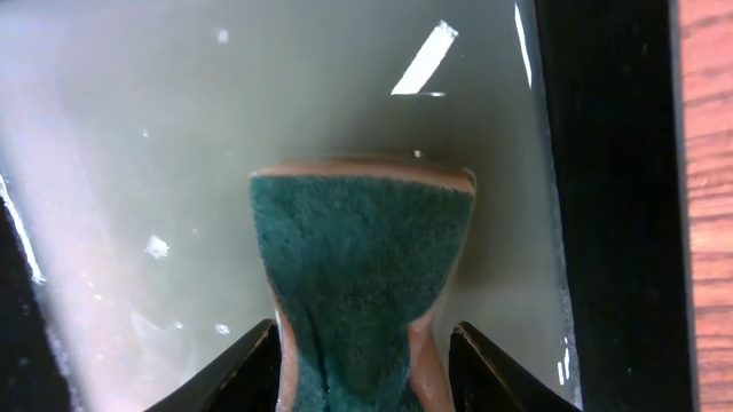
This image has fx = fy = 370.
1. Q: Based on the wrist camera image, which vertical direction must the end effector shift to point directly at the sponge?
Up.
2. How far back from the lens is the sponge? A rough figure will do.
8 cm.
